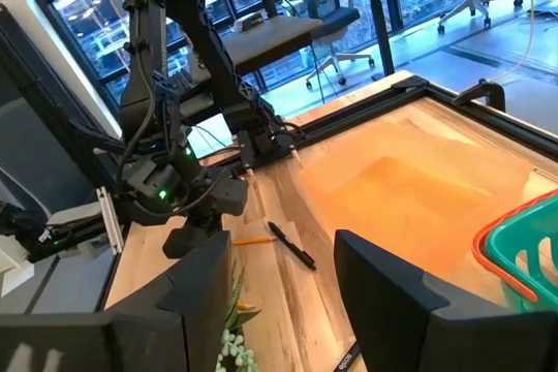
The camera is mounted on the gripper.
> How far sideways must you move the gripper to be aligned with the basket located at (544, 217) in meters?
Right 0.257 m.
> Please tell me the depth of the basket located at (544, 217) as seen from the camera. (Unit: meters)
0.308 m.
